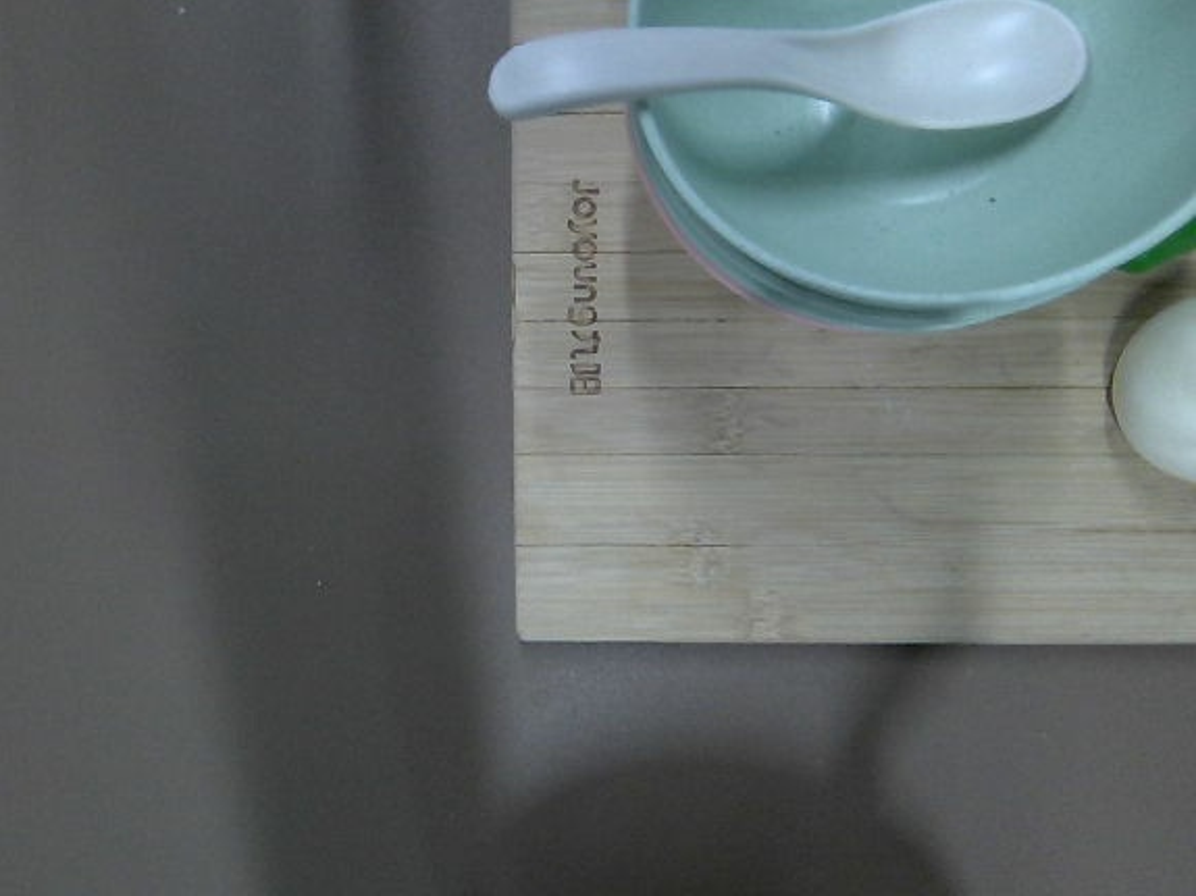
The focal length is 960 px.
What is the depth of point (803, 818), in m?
0.340
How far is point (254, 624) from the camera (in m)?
0.346
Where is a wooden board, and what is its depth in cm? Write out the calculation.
Position in the image: (737, 499)
Edges: (514, 376), (1107, 376)
Size in the image = 1107 - 514 = 593 px
Real size: about 19.7 cm
Distance = focal length * real size / size in the image = 960 * 19.7 / 593 = 31.9 cm
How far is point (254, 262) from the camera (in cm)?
33.7
